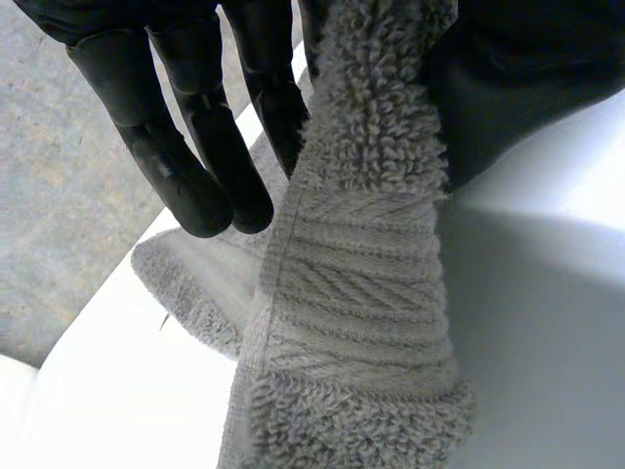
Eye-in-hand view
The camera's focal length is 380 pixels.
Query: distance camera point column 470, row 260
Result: 9.7 in
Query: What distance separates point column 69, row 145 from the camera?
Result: 21.6 in
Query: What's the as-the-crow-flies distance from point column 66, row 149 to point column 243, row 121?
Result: 10.1 in
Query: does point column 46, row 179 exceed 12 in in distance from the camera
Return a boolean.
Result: true
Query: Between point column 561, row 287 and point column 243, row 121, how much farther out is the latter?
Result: 15.4 in
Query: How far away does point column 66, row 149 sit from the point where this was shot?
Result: 21.5 in
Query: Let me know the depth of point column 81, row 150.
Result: 21.9 in
